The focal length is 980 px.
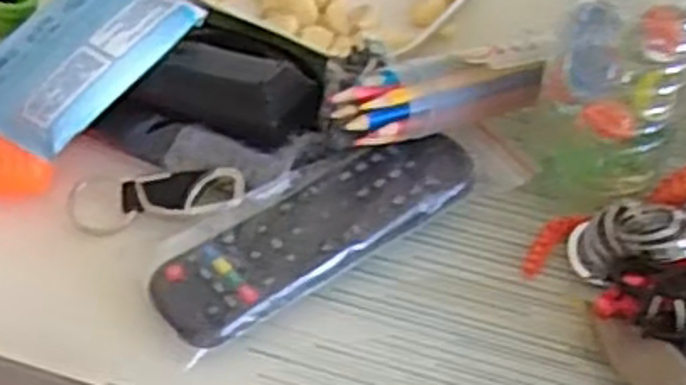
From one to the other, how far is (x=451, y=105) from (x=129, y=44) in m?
0.148

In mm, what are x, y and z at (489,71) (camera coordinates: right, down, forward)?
(64, -53, 436)

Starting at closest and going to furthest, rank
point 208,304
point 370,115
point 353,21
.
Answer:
point 208,304, point 370,115, point 353,21

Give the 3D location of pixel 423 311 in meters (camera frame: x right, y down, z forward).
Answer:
(0.033, 0.050, 0.405)

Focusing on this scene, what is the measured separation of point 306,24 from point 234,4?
55mm

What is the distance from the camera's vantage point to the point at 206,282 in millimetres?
385

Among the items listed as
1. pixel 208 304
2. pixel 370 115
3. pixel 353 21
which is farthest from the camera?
pixel 353 21

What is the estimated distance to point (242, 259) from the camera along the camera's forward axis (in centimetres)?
39.3

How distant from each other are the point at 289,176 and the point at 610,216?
0.452 ft

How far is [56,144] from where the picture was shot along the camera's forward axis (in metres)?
0.419

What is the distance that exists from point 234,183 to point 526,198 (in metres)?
0.131

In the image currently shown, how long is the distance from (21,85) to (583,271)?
26.1 centimetres

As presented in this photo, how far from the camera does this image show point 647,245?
15.78 inches

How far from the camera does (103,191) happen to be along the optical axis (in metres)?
0.432

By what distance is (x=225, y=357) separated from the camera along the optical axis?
0.382m

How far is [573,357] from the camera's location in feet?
1.274

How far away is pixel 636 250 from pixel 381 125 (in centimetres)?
11.7

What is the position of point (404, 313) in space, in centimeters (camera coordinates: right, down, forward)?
(2.6, 5.0, 40.4)

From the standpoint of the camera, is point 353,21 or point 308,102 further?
point 353,21

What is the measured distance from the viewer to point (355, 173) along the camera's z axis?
0.427 m

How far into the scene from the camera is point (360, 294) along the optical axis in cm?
40.4

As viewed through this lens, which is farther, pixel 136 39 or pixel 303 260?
pixel 136 39
